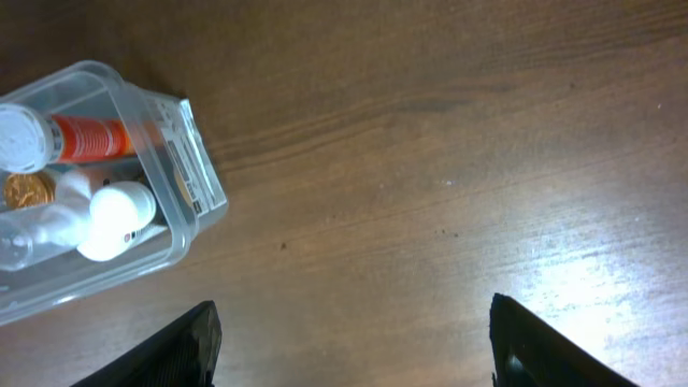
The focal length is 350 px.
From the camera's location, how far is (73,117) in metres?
0.199

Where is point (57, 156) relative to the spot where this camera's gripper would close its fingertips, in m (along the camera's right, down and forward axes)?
(-0.150, -0.054, 0.088)

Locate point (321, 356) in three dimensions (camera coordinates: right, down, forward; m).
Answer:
(-0.018, 0.158, 0.334)

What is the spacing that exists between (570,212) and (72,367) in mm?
513

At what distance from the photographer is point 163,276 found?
338 mm

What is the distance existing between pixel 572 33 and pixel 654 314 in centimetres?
24.3

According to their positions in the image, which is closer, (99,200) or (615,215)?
(99,200)

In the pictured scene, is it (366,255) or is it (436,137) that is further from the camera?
(366,255)

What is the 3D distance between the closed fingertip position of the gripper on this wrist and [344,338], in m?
0.255

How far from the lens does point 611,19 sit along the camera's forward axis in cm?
25.9

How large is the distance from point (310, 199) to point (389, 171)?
73mm

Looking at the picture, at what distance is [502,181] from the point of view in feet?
0.944

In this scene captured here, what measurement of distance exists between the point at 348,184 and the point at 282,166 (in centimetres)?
6.0

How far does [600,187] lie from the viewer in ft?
0.920

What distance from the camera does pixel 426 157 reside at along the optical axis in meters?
0.291

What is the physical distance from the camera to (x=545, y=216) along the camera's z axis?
289 mm

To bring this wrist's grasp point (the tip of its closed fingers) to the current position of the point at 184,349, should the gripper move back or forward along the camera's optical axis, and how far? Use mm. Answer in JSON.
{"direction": "back", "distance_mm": 20}

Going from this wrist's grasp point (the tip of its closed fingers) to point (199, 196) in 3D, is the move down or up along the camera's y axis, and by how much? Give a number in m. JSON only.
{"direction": "up", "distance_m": 0.032}

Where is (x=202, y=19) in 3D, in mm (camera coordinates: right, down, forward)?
(-116, -145, 291)

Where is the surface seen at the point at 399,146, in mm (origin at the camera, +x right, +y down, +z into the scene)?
(49, -38, 292)

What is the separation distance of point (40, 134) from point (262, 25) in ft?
0.591

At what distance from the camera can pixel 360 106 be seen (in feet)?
0.950

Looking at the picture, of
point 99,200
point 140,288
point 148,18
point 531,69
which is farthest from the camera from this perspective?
point 140,288

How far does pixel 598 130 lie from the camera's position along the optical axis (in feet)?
0.896

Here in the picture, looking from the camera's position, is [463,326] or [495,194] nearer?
[495,194]

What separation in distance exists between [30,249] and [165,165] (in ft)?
0.271

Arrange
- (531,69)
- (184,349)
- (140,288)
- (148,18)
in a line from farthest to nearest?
(140,288), (148,18), (531,69), (184,349)
